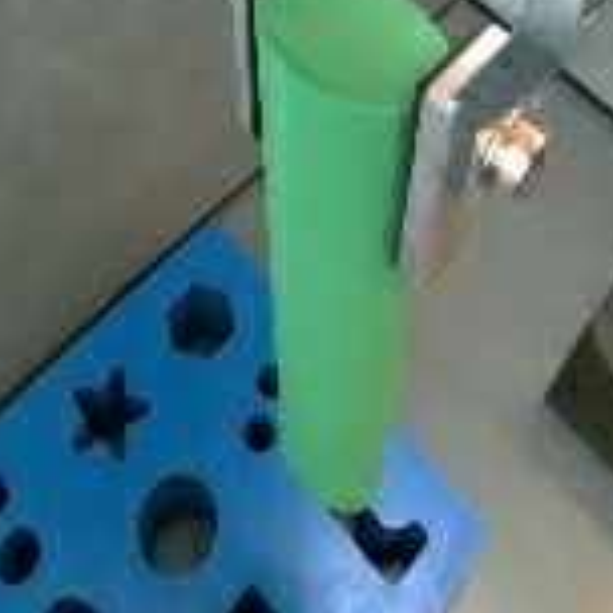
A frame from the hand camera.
pixel <34, 155> distance to camera = 40.6 cm
blue block (x, y) = <90, 566>
the long bright green peg at <328, 284> distance from pixel <558, 211> = 41.7 cm
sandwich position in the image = not in view
